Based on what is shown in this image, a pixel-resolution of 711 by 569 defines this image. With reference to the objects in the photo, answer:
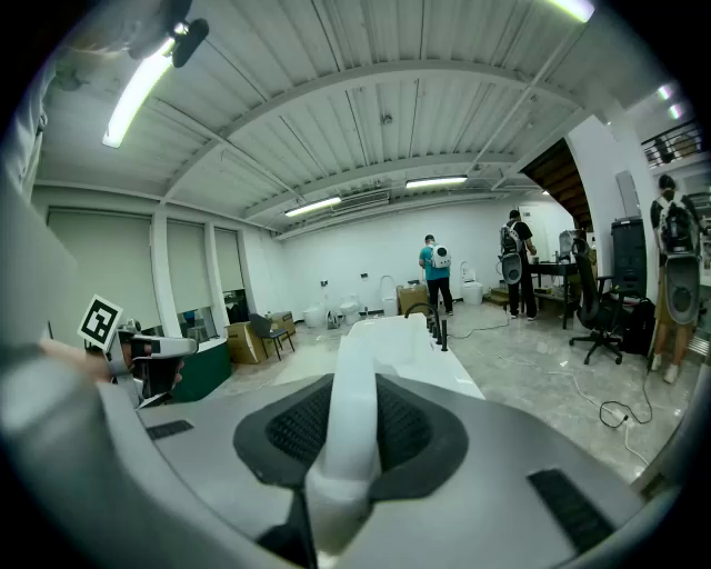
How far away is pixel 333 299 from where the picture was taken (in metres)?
4.271

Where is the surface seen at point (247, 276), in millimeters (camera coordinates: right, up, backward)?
(-2259, 330, -3123)

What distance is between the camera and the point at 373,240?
12.951 ft

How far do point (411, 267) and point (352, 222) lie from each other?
5.905 ft

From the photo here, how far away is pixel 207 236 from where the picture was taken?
2.289 metres

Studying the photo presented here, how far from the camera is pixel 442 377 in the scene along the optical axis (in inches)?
29.80

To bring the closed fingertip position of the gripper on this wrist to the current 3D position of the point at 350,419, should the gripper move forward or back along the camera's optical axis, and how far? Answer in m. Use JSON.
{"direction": "back", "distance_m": 0.026}

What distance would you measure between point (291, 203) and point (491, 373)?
4.051m

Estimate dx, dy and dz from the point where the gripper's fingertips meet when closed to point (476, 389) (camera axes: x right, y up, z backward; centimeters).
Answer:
(46.8, -32.2, -40.7)

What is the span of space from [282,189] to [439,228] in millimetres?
3454

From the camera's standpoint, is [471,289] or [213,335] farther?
[471,289]

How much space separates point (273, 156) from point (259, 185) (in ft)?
2.353

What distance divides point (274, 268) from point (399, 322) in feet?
11.359

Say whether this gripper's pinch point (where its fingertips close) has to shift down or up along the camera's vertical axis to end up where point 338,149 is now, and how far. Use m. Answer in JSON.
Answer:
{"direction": "up", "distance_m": 2.019}

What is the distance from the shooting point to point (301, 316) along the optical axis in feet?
14.706

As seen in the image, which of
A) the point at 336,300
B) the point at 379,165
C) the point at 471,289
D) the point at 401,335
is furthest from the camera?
the point at 336,300

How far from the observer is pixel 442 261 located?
2545mm

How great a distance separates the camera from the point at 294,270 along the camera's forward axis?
434.9 centimetres

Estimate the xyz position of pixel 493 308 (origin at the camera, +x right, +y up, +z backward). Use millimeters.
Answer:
(2719, -322, -2778)

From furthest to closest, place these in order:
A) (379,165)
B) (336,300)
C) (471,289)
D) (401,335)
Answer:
1. (336,300)
2. (471,289)
3. (379,165)
4. (401,335)

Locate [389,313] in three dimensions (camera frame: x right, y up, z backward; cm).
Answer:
(70.7, -46.9, -353.0)

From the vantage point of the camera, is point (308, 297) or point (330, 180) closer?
point (330, 180)

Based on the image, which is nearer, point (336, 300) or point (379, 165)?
point (379, 165)

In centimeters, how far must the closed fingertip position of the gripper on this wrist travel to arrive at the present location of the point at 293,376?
213.6

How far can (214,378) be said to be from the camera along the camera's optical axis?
159.7 cm

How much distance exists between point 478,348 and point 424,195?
3492 mm

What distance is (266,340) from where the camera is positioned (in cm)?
249.2
